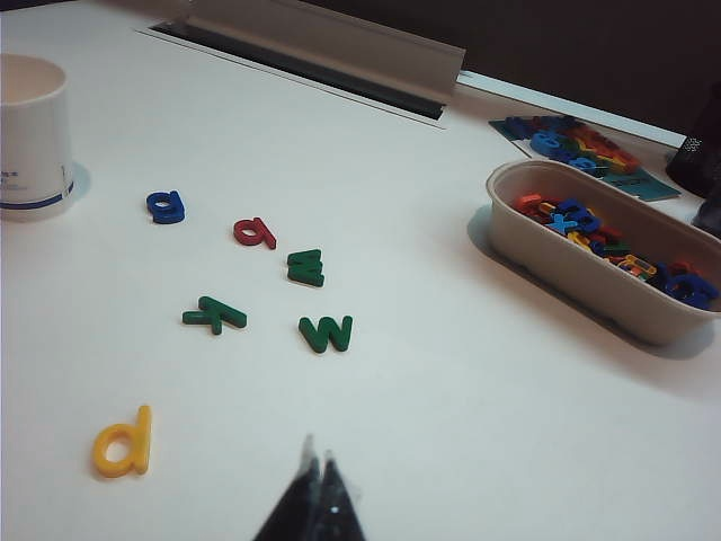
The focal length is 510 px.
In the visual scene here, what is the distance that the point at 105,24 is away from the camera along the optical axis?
611 mm

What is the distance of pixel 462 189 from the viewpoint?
467 mm

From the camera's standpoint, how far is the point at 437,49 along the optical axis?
0.616 m

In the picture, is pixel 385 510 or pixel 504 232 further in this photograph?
pixel 504 232

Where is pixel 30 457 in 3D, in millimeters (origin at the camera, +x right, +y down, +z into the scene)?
(-145, 81, 221)

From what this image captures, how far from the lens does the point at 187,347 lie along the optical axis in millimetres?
279

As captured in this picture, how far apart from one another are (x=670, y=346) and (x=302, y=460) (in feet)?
0.872

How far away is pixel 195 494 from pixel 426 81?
551 millimetres

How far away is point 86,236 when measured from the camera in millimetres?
331

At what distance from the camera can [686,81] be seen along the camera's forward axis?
0.589 metres

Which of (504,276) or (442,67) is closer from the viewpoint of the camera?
(504,276)

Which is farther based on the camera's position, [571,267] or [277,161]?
[277,161]

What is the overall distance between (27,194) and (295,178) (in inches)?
7.47

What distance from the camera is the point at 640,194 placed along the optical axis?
521 millimetres

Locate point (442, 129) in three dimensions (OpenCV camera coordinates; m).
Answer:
(0.082, -0.152, 0.559)

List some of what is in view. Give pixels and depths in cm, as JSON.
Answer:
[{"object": "tray", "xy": [586, 298], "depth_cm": 35.8}]

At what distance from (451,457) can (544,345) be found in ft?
0.369

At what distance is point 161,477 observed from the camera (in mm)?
225
